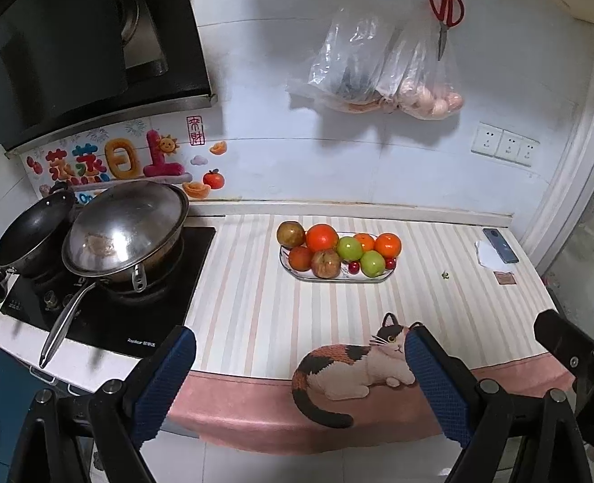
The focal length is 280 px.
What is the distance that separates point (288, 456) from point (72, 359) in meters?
0.940

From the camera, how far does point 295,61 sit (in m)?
0.520

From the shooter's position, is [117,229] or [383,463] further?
[383,463]

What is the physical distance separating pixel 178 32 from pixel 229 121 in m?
0.282

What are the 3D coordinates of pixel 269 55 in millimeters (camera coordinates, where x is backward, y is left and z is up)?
(-511, 61, 413)

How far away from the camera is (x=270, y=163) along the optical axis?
71.0 centimetres

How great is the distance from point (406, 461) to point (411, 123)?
1.316 meters

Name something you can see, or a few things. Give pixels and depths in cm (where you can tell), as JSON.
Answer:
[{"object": "phone", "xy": [500, 244], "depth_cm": 72.5}, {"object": "black pan", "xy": [32, 234]}, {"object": "steel wok", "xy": [128, 228], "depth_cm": 47.5}, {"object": "oval white plate", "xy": [297, 273], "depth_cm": 61.3}]

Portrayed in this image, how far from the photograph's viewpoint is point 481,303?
1.877ft

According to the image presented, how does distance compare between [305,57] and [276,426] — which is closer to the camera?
[276,426]

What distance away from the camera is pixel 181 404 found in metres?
0.405

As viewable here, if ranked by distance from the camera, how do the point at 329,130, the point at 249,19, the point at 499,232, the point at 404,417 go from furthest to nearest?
1. the point at 499,232
2. the point at 329,130
3. the point at 249,19
4. the point at 404,417

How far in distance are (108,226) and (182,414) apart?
1.252 feet

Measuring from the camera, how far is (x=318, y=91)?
0.524 metres

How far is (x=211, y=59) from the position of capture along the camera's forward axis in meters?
0.510

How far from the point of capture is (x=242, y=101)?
1.934ft

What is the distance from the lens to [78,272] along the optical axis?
41.4 centimetres

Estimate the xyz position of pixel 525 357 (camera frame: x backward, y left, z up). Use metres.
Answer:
(-0.441, -0.541, -0.269)
